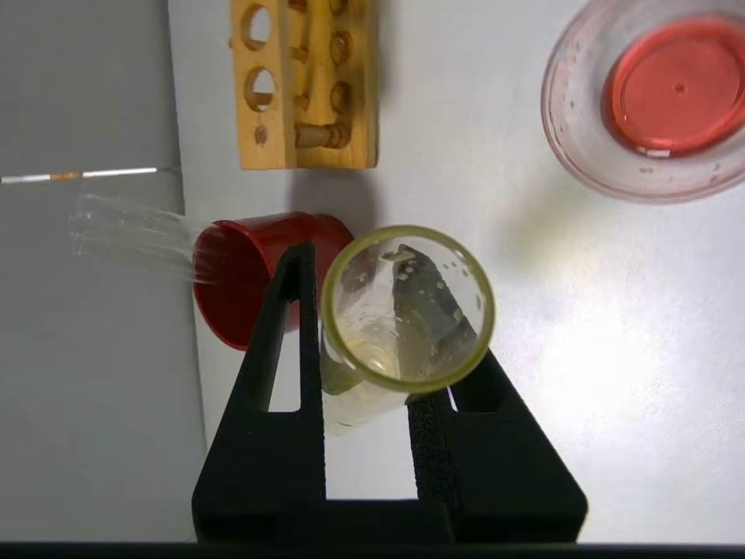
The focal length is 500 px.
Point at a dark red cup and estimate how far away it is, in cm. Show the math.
Position in the image: (239, 278)
Endpoints: (200, 308), (322, 214)
Size in pixels = sqrt((322 - 200)^2 + (308 - 214)^2) = 154 px
True size: about 10.5 cm
Depth = focal length * true size / size in pixels = 500 * 10.5 / 154 = 34.1 cm
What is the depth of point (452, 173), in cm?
29.5
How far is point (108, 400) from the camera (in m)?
0.456
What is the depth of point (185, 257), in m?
0.323
